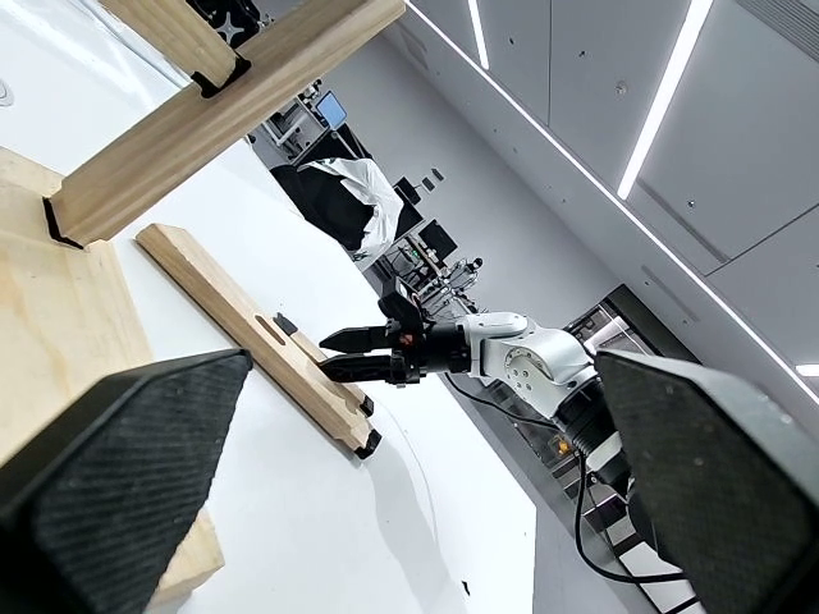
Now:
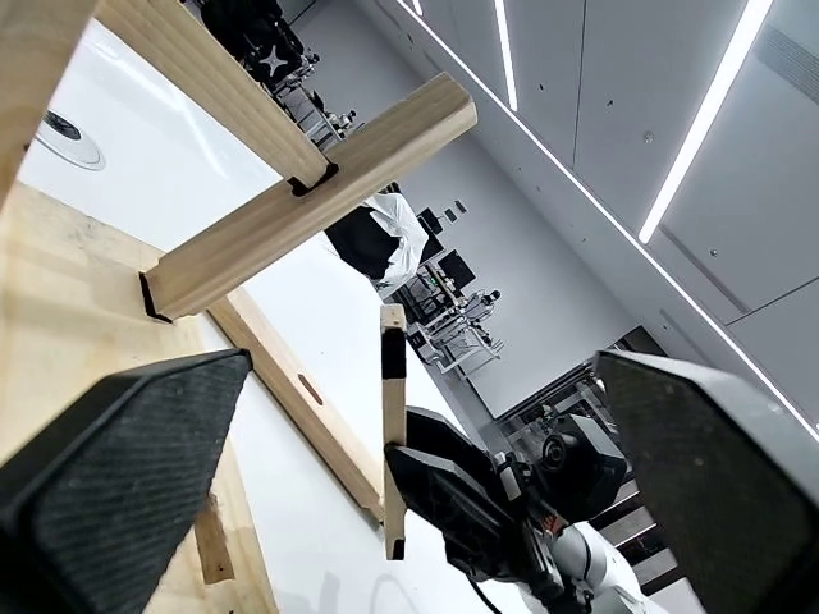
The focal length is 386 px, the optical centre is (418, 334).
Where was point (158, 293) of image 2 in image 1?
[62, 216]
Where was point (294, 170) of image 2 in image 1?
[197, 63]
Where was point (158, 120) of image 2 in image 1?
[83, 68]
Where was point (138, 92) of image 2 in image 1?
[62, 41]
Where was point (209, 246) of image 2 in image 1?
[113, 160]
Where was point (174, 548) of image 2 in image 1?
on the gripper
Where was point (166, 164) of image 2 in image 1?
[92, 110]
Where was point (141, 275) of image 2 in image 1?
[45, 200]
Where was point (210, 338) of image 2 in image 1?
[141, 277]
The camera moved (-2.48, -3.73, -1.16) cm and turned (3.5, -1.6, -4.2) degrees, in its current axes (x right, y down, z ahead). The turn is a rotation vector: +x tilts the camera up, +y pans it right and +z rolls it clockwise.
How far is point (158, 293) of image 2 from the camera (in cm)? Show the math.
Match in image 1: (62, 216)
Lens distortion: small
Without the rotation = (62, 216) rotated by (-3.5, 1.6, 4.2) degrees = (96, 220)
Disparity in y = 220 − 293 = -73 px
Pixels from centre = 220 − 334 = -114 px
Depth = (focal length × move down − pixels from centre × move ahead) / disparity = (386 × (-3.73) − (-114) × (-1.16)) / (-73) = (-1439.78 − 132.24) / (-73) = -1572.02 / (-73) = 21.5 cm
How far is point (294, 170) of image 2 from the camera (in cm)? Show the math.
Match in image 1: (197, 63)
Lens distortion: small
Without the rotation = (197, 63) rotated by (-3.5, 1.6, 4.2) degrees = (238, 86)
Disparity in y = 86 − 170 = -84 px
Pixels from centre = 86 − 334 = -248 px
Depth = (focal length × move down − pixels from centre × move ahead) / disparity = (386 × (-3.73) − (-248) × (-1.16)) / (-84) = (-1439.78 − 287.68) / (-84) = -1727.46 / (-84) = 20.6 cm
